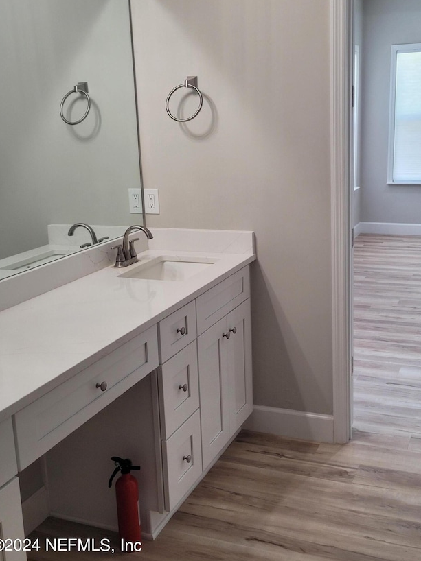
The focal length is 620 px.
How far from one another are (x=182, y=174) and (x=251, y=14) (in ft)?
2.39

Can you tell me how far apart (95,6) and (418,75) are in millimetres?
5255

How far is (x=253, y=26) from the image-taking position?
8.40 ft

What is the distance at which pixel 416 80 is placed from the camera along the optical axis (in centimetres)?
692

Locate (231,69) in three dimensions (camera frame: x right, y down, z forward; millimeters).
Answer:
(87, -891, 2627)

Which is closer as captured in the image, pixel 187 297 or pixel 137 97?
pixel 187 297

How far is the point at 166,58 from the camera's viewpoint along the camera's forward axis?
2711 millimetres

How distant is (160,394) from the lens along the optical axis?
6.67 feet

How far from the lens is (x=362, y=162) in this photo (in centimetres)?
727

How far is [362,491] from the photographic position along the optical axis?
2.39m

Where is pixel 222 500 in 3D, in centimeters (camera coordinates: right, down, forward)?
(5, 84, 237)

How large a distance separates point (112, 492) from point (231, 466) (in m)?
0.63

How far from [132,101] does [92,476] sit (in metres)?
1.62

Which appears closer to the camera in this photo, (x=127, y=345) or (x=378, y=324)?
(x=127, y=345)

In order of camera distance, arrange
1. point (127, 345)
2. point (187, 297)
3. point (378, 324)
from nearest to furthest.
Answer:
1. point (127, 345)
2. point (187, 297)
3. point (378, 324)

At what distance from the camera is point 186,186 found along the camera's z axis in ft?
9.25

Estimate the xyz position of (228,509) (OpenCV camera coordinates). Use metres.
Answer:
(0.07, 0.85, 2.31)

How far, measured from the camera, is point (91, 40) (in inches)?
100

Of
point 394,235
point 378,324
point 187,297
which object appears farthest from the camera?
point 394,235

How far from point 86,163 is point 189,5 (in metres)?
0.81

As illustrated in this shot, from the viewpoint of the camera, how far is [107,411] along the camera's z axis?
2.14 metres

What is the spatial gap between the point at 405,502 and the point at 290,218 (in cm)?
121

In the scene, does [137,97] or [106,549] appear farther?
[137,97]
